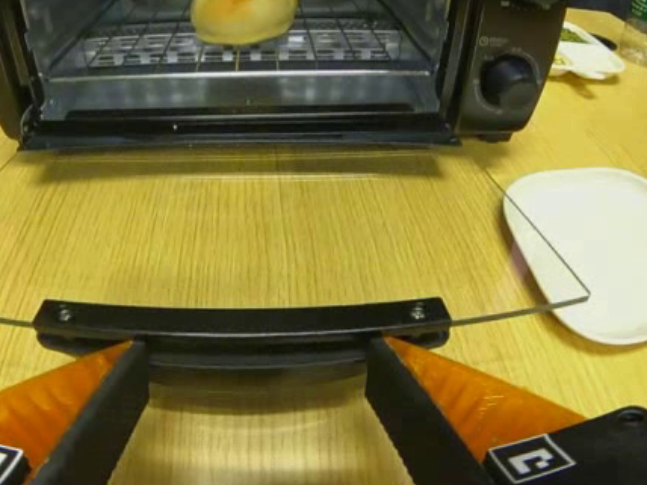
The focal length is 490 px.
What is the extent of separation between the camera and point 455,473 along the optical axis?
8.6 centimetres

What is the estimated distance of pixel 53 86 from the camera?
0.822 ft

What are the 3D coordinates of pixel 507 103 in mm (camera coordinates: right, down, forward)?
(105, -82, 245)

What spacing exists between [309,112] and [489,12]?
11.8 centimetres

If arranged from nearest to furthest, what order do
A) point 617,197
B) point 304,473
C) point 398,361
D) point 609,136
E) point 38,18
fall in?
1. point 398,361
2. point 304,473
3. point 38,18
4. point 617,197
5. point 609,136

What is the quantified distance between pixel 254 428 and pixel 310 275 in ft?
0.280

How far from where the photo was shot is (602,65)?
0.381 meters

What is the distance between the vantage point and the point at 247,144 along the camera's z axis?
0.887 feet

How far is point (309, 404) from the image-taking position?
0.606ft

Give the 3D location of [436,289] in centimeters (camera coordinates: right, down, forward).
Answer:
(5.3, 2.6, 22.2)

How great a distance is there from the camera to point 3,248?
21.8 cm

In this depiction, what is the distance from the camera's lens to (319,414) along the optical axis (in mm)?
182

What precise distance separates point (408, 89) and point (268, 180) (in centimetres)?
10.7

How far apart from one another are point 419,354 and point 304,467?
0.234 ft

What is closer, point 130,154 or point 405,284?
point 405,284

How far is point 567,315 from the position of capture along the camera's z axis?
206mm
